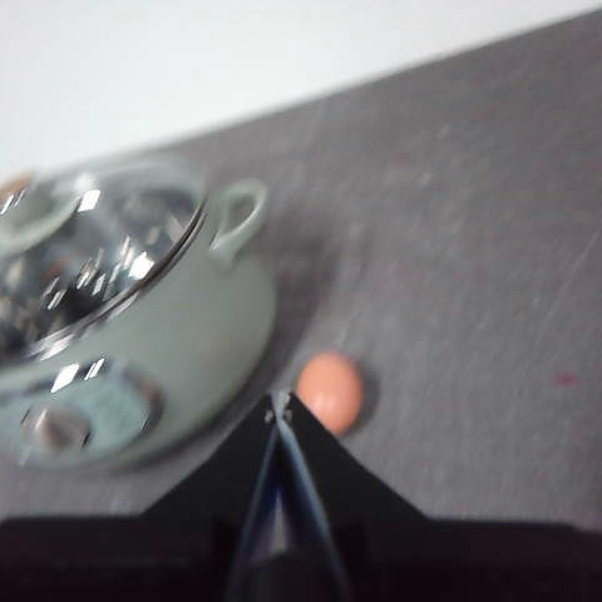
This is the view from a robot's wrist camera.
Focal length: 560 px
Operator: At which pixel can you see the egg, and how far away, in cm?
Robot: column 329, row 390, 35.8 centimetres
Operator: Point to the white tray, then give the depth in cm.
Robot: I can't tell, because I don't see any white tray.
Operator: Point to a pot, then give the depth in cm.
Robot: column 139, row 351, 34.4 centimetres
